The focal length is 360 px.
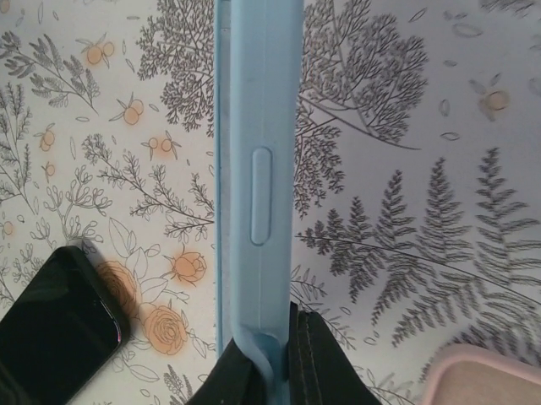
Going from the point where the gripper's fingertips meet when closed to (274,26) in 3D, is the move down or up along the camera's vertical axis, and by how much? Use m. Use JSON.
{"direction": "up", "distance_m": 0.063}

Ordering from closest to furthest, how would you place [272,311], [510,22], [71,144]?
[272,311], [510,22], [71,144]

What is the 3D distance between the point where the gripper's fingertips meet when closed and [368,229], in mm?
82

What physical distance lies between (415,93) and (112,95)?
16.6 centimetres

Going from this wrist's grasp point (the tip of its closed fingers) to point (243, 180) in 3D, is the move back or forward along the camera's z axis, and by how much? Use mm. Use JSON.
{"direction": "back", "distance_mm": 34}

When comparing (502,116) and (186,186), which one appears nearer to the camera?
(502,116)

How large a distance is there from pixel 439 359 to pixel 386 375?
0.024 m

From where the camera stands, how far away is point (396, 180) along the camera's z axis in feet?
0.517

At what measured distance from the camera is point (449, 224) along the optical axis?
0.150 metres

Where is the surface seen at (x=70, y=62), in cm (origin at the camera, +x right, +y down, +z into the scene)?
(-12.3, -8.7, 22.4)

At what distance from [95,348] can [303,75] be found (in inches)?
7.40

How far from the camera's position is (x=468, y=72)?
0.148m

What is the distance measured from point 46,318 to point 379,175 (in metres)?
0.210

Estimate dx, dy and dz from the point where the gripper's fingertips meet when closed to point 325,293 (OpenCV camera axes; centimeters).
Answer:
(2.3, 0.8, 7.4)

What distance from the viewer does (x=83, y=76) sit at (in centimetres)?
22.1

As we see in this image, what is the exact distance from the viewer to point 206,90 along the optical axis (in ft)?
0.626

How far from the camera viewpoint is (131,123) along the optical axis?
208 millimetres

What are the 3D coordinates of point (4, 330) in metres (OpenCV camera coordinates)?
(-0.174, 0.084, 0.237)

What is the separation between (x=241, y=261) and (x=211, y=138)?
5.36 inches

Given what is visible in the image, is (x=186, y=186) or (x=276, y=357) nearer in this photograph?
(x=276, y=357)

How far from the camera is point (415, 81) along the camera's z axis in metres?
0.155

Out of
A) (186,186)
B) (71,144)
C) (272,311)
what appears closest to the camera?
(272,311)

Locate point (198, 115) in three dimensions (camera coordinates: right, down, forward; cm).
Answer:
(-3.8, -4.6, 19.3)

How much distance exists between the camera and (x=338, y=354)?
0.069 m

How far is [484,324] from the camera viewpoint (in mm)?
146

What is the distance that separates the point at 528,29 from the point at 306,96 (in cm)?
9.2

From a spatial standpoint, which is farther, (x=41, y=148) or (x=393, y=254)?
(x=41, y=148)
